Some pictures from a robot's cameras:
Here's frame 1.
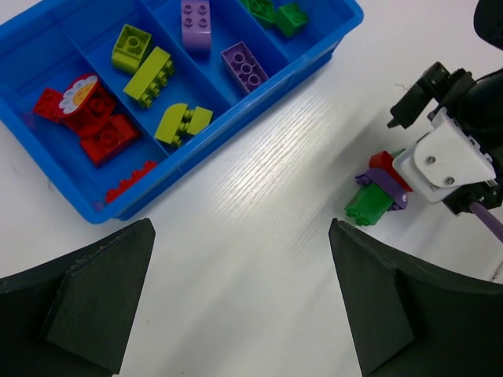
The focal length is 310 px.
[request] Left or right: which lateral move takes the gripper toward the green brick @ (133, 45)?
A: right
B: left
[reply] B
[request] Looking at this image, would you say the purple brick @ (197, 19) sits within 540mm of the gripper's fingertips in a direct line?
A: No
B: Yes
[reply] B
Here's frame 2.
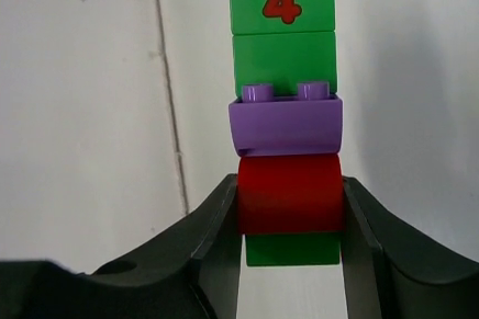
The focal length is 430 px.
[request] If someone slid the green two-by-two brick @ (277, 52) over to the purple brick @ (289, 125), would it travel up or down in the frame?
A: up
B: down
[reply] B
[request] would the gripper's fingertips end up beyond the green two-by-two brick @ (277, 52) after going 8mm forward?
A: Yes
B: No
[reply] B
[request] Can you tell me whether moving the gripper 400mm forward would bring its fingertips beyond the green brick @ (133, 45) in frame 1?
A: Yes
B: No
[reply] A
